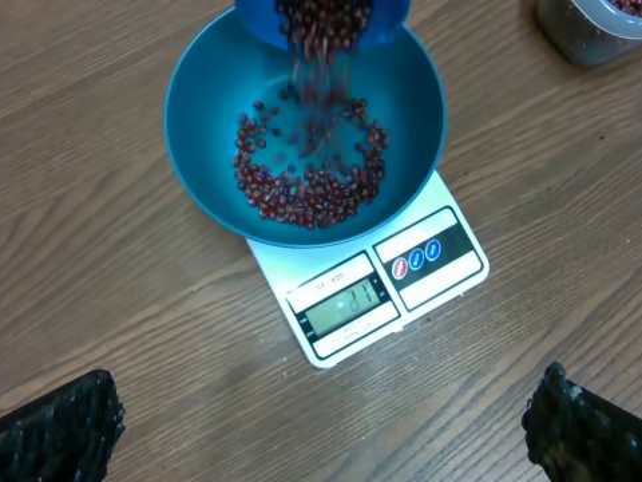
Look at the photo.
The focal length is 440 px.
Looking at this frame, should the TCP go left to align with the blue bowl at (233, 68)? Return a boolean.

true

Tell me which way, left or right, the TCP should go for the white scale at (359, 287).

My answer: right.

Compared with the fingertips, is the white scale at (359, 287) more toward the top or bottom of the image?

The white scale at (359, 287) is closer to the top edge than the fingertips.

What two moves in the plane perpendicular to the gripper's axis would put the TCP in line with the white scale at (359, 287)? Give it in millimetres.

Move 20 millimetres to the right and 97 millimetres down.

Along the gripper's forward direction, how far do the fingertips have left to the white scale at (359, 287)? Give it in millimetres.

About 201 millimetres along the axis.

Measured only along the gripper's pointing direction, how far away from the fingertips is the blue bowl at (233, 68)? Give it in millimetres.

Around 254 millimetres to go.

